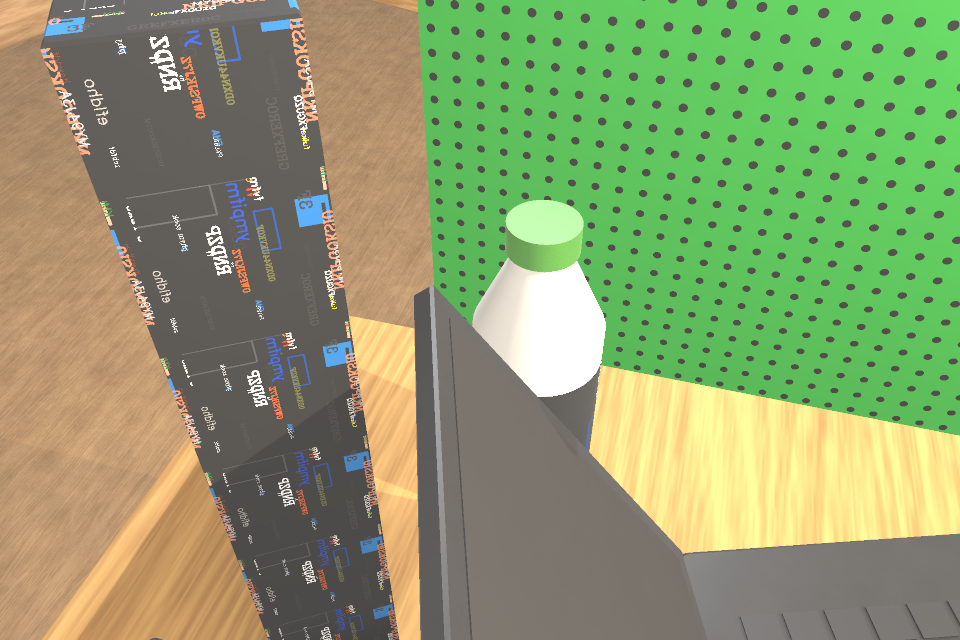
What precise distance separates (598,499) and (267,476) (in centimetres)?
12.3

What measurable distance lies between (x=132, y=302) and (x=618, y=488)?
5.585ft

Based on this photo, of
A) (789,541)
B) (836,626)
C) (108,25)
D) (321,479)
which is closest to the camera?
(108,25)

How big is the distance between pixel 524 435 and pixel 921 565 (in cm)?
23.2

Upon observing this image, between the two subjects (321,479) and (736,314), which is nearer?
(321,479)

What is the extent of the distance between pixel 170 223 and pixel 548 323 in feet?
0.529

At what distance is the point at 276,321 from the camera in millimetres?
224

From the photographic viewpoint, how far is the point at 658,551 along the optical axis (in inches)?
13.53

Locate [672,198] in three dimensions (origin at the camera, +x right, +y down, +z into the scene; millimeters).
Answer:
(182, -115, 756)

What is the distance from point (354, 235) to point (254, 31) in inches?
72.84

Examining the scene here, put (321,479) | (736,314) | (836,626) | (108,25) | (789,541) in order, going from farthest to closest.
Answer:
(736,314) > (789,541) > (836,626) > (321,479) > (108,25)

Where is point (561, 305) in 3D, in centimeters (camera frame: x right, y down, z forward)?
(3.2, -0.6, 31.6)

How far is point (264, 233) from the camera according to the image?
0.670 feet

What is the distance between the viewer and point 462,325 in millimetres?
267

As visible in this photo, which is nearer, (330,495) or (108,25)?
(108,25)

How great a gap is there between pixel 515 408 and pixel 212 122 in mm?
138

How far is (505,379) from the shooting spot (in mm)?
277

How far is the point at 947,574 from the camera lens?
1.216 feet

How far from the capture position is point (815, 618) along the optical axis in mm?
354

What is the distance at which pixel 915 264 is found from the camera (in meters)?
0.730

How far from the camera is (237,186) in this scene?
7.62 inches

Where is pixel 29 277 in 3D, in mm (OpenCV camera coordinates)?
(-1058, -100, 1881)

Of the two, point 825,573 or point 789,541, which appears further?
point 789,541
